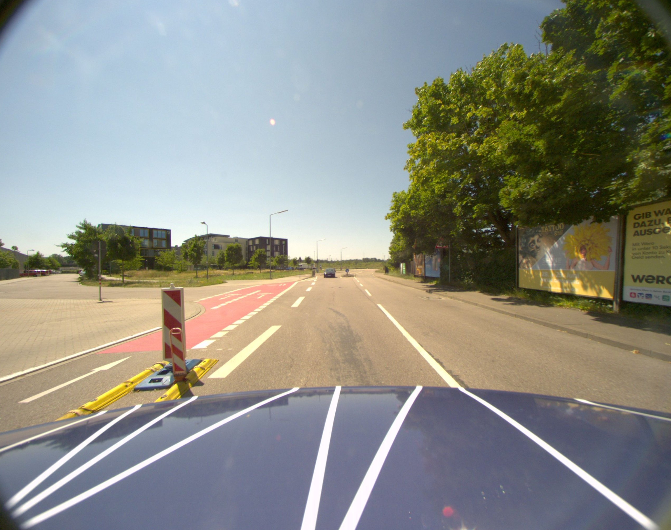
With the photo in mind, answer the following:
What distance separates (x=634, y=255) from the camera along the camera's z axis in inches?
248

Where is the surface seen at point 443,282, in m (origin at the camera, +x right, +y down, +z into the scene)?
(7.70, 1.25, 16.90)

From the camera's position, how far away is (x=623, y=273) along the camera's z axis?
650 centimetres

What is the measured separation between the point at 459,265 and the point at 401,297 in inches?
218

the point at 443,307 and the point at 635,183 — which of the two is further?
the point at 443,307

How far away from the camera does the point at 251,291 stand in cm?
1706

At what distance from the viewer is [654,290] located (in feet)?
19.3

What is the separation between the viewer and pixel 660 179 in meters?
4.08

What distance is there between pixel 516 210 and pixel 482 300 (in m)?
5.23

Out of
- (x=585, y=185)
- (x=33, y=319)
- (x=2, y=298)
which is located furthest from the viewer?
(x=2, y=298)

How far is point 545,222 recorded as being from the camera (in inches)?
259

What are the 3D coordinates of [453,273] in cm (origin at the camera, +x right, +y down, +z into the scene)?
(812, 61, 1628)

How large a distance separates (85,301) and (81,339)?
36.0 feet

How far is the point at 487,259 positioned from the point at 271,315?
1169cm

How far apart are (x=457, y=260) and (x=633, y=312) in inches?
379

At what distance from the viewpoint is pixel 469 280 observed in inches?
564

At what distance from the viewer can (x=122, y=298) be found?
14.9 m

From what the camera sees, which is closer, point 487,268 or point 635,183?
point 635,183

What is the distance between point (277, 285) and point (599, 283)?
20446 millimetres

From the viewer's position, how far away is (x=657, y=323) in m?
5.67

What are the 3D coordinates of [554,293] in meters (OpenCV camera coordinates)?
(8.01, 1.05, 8.62)

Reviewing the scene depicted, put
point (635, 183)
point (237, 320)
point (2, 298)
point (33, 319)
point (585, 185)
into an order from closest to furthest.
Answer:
point (635, 183), point (585, 185), point (237, 320), point (33, 319), point (2, 298)

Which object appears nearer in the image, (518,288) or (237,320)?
(237,320)
